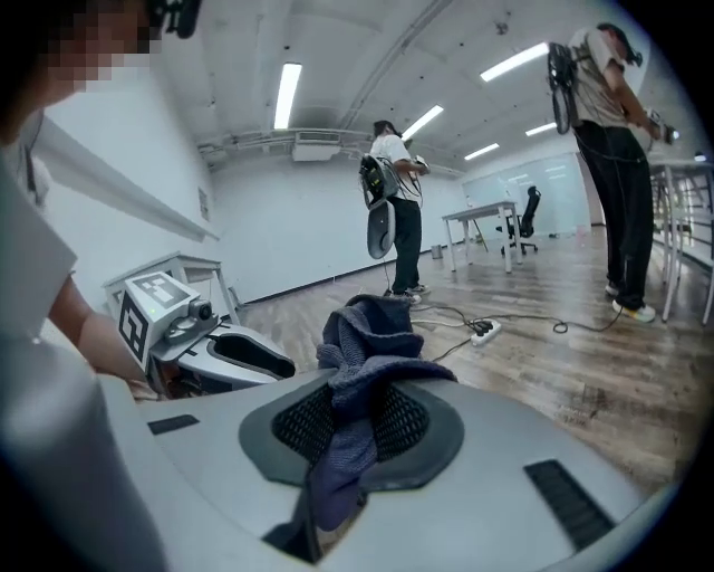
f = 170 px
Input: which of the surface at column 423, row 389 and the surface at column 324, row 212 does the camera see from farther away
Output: surface at column 324, row 212
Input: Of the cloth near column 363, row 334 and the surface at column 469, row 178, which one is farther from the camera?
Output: surface at column 469, row 178
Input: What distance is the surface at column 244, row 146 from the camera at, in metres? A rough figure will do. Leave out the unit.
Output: 2.2
